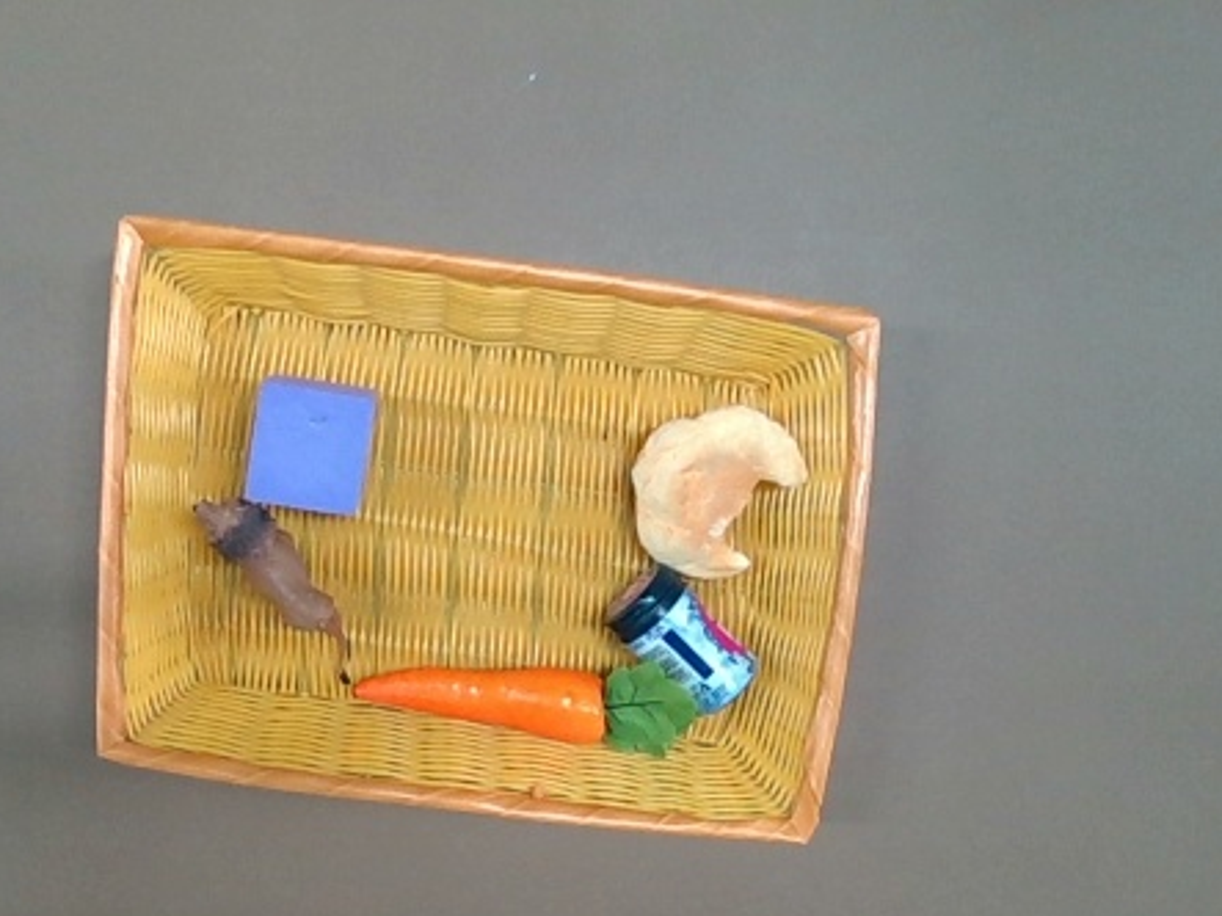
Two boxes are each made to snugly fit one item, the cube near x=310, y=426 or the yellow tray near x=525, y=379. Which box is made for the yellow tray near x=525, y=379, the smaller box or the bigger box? the bigger box
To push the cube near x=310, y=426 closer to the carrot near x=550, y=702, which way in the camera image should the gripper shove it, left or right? right
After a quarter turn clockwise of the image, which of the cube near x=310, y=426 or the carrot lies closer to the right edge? the cube
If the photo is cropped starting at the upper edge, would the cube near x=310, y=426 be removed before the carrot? yes
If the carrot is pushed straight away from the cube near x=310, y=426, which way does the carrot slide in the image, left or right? right
